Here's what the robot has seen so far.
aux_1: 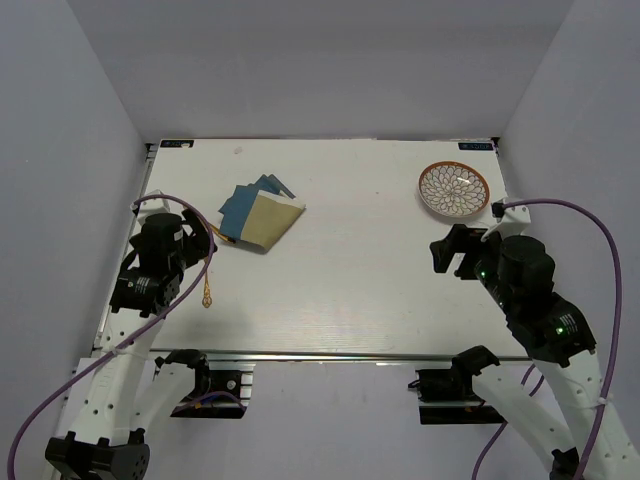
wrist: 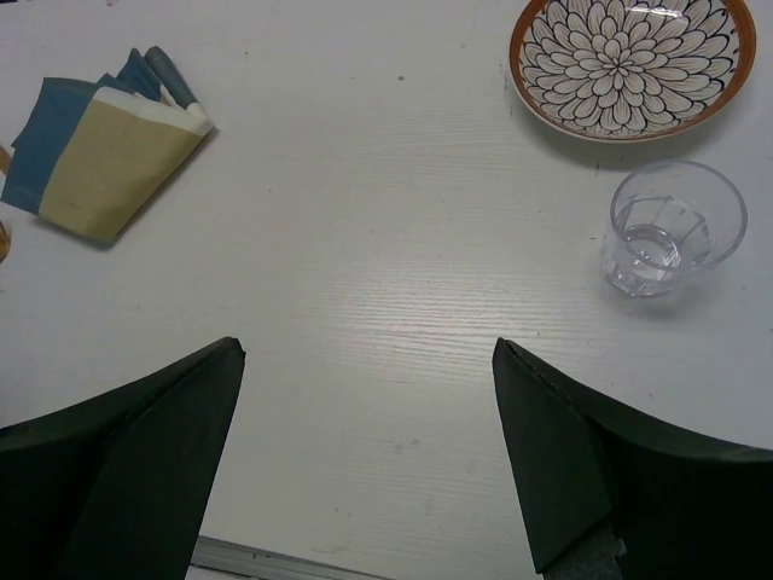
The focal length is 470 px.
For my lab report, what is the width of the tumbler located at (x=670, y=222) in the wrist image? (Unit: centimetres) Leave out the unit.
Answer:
10.9
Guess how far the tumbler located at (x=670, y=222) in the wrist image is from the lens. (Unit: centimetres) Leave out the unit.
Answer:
39.4
